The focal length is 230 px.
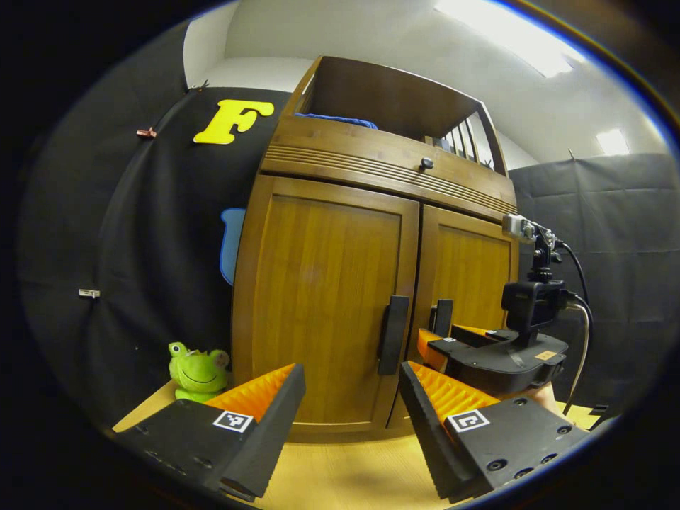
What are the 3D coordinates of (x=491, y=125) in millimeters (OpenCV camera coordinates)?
(468, -471, 480)

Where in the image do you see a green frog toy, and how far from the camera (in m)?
(197, 368), 0.344 m

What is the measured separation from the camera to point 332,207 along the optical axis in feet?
1.136

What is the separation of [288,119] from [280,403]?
464 millimetres

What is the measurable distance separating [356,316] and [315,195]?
22.2cm

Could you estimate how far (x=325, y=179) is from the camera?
35.2 centimetres

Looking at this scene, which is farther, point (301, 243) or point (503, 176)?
point (503, 176)

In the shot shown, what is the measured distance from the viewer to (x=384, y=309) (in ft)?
1.137

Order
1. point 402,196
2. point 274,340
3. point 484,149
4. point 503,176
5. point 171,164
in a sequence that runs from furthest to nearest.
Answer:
point 484,149
point 171,164
point 503,176
point 402,196
point 274,340

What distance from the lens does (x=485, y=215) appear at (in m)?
0.403

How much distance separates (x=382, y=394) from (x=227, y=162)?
3.013ft

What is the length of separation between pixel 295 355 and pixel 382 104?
900mm

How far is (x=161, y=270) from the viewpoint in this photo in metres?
0.614

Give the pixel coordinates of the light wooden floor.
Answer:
(338, 474)

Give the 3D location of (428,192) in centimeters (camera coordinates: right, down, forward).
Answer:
(16.4, -13.3, 38.3)

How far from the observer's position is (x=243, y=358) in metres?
0.292

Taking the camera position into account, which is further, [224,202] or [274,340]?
[224,202]

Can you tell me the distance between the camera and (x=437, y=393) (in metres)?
0.091

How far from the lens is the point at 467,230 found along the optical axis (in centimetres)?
38.7

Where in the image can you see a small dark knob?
(426, 163)
